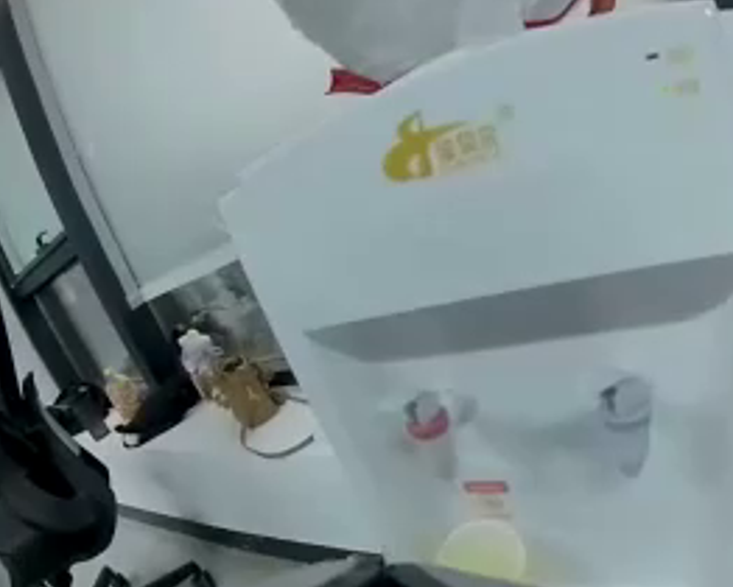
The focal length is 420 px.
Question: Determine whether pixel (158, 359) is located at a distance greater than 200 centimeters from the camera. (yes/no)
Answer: no

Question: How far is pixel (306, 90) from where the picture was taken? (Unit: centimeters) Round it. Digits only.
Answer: 88

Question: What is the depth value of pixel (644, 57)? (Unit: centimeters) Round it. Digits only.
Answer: 14

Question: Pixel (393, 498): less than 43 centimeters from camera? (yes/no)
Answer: yes

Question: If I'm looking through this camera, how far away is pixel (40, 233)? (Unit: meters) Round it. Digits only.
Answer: 1.52

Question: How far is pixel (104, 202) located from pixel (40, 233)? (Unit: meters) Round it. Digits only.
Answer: 0.51

